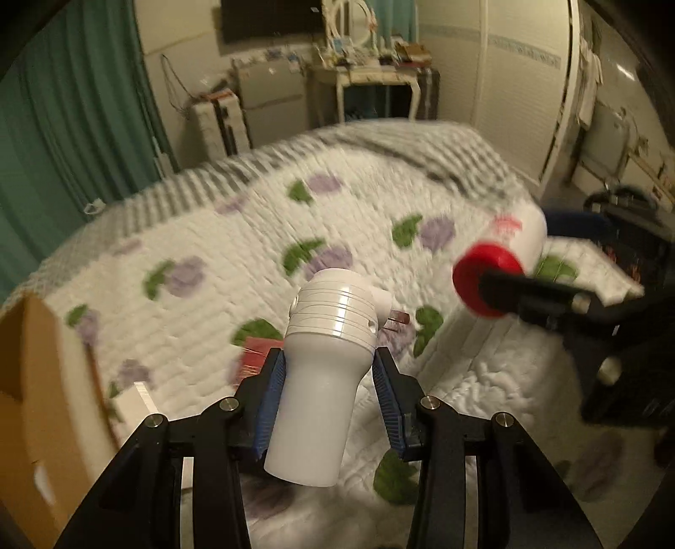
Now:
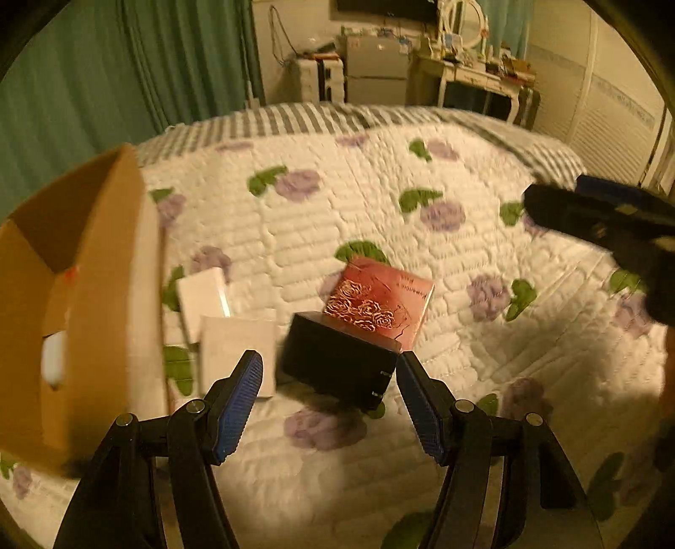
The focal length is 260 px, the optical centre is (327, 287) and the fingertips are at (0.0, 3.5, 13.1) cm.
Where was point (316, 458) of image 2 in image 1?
[258, 527]
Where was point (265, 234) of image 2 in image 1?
[168, 338]
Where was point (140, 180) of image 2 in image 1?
[52, 315]
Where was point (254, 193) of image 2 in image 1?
[150, 297]
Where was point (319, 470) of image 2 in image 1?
[262, 535]
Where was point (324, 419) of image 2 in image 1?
[257, 494]
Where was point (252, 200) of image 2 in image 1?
[150, 305]
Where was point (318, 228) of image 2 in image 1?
[210, 319]
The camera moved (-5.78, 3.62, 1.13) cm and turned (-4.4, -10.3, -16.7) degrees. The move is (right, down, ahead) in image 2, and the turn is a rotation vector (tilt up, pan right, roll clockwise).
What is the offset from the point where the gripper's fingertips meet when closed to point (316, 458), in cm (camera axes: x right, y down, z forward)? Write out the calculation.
Same point in image 1: (258, 527)
Lens distortion: too large to triangulate
Estimated depth ≈ 12.1 cm
Right of the camera ≈ -0.6 cm
Down from the camera ≈ 9.4 cm
From the fingertips = (right, down, depth) - fingertips = (-0.6, 9.4, 12.1) - (0.0, 3.5, 13.1) = (-0.6, 5.9, -1.0) cm
Would closing now pinch that exact spot? no
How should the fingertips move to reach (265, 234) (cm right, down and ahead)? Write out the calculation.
Same point in image 1: (168, 338)
Lens distortion: too large to triangulate
Estimated depth ≈ 21.2 cm
Right of the camera ≈ -5.2 cm
Down from the camera ≈ -4.5 cm
From the fingertips = (right, down, depth) - fingertips = (-5.2, -4.5, 21.2) - (0.0, 3.5, 13.1) = (-5.2, -8.0, 8.1) cm
Would closing now pinch that exact spot? no
